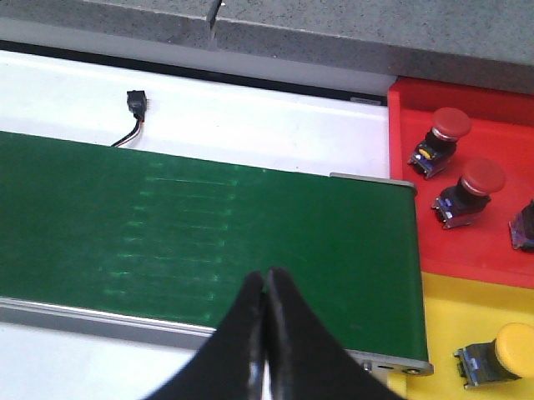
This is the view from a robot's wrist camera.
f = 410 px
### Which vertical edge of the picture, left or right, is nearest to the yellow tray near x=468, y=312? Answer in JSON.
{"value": "right"}

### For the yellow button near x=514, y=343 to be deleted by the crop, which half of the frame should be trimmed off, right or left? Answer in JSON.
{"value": "right"}

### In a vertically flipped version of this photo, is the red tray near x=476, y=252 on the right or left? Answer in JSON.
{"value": "right"}

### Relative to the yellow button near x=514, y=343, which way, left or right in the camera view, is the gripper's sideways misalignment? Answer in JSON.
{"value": "left"}

